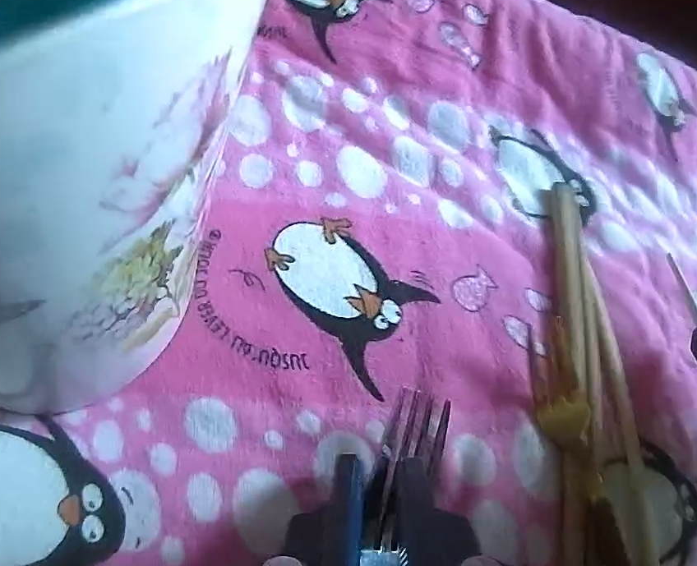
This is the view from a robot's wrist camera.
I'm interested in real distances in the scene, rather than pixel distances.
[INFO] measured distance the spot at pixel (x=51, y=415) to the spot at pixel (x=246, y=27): 10.8 cm.
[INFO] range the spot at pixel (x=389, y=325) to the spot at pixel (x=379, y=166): 6.8 cm.
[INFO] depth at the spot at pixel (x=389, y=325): 15.5 cm.
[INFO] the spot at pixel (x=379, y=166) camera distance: 19.1 cm.
